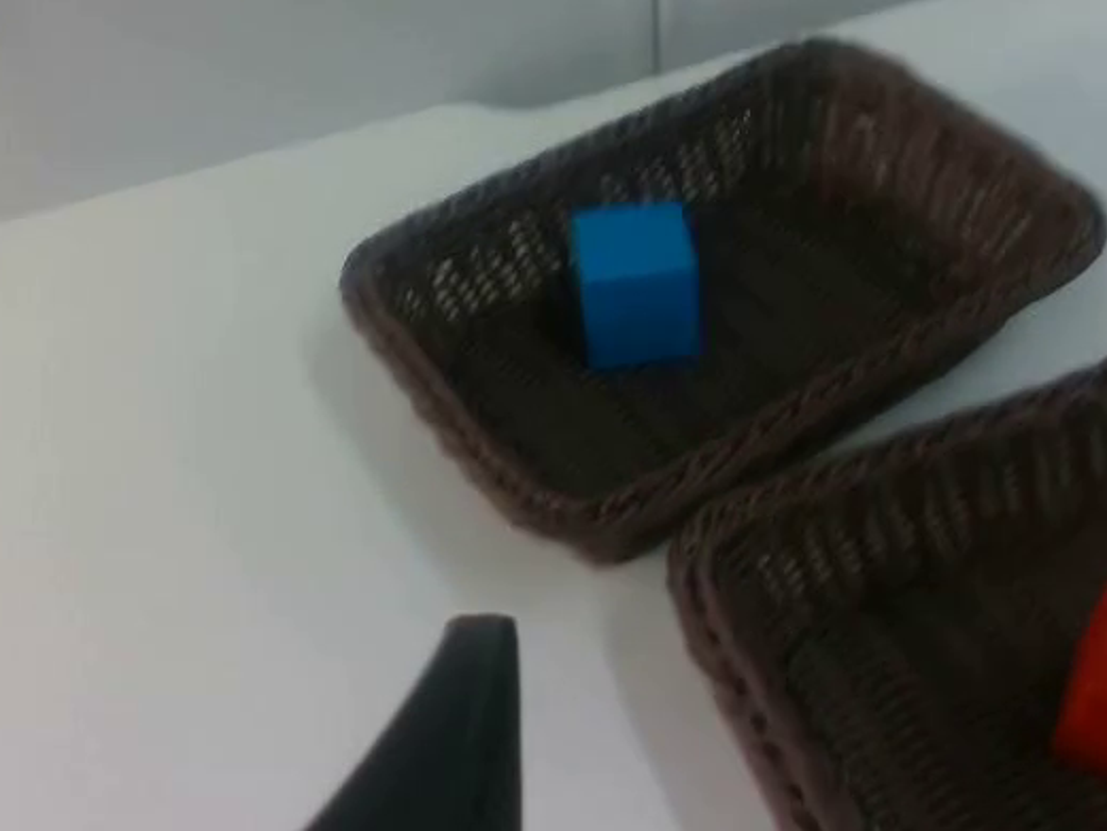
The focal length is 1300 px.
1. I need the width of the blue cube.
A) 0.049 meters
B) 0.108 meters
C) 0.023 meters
A
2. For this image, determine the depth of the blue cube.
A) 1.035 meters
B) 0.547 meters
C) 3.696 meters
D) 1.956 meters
B
